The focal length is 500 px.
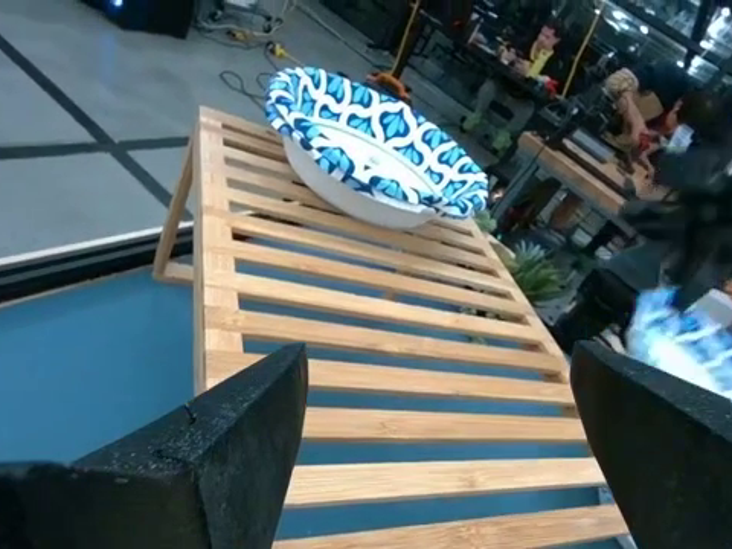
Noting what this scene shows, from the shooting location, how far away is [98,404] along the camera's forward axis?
0.359m

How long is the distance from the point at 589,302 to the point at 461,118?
3.849 metres

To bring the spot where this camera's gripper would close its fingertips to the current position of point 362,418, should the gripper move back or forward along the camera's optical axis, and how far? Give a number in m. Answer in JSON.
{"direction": "forward", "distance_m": 0.120}

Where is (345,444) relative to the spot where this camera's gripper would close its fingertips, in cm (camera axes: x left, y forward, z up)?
(2.6, 12.1, -5.9)

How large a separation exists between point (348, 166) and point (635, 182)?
91.46 inches

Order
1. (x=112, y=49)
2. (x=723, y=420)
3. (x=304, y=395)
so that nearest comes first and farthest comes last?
(x=723, y=420) < (x=304, y=395) < (x=112, y=49)

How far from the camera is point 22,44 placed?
89.08 inches

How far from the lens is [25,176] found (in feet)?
5.541

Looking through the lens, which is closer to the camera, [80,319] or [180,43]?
[80,319]

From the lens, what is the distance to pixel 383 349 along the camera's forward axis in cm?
27.2

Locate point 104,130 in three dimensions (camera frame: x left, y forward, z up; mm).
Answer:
(1059, 2068, 586)

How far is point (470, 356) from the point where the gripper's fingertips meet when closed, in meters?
0.208

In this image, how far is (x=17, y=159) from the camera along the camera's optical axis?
5.685 feet

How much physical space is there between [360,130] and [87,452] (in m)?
0.313

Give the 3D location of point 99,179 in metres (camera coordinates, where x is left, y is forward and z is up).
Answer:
(0.966, 1.856, 0.347)

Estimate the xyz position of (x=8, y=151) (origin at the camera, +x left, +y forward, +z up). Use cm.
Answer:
(120.9, 174.1, 41.6)

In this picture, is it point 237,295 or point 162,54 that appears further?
point 162,54

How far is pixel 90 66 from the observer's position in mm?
2412

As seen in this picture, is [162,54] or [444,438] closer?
[444,438]

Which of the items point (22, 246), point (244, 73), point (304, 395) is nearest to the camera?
point (304, 395)

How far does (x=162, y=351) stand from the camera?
0.417 m

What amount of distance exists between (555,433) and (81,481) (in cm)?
29.0

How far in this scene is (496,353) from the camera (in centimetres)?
32.5

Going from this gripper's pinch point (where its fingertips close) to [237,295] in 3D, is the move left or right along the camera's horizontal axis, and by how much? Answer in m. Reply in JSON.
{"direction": "left", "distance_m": 0.081}

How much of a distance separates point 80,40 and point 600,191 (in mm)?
2579

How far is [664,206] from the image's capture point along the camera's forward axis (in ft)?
1.362
